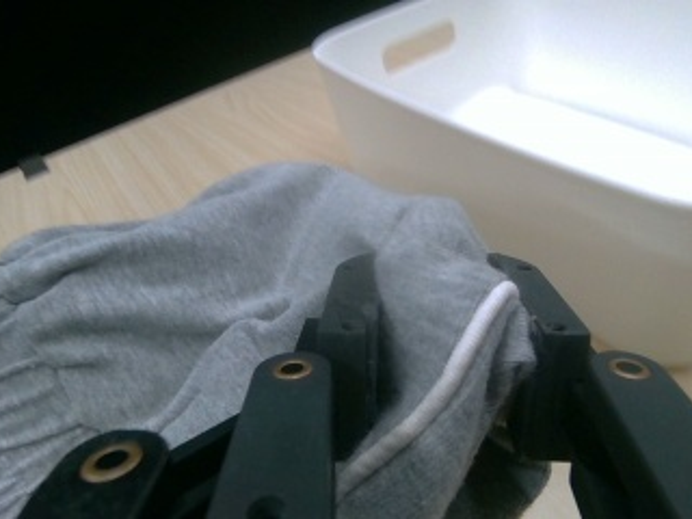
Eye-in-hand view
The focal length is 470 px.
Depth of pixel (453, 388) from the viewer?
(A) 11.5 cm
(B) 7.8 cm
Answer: (B) 7.8 cm
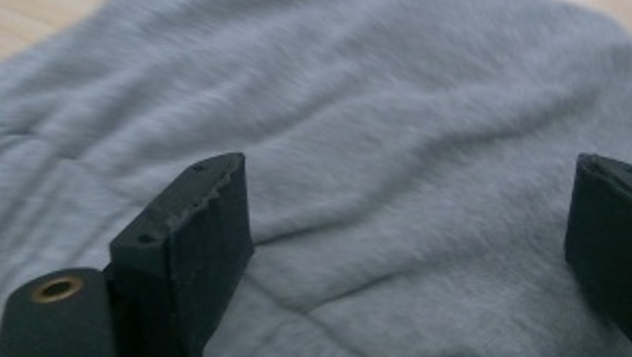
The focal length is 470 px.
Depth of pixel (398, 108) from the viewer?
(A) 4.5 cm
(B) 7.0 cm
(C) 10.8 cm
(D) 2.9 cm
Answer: (C) 10.8 cm
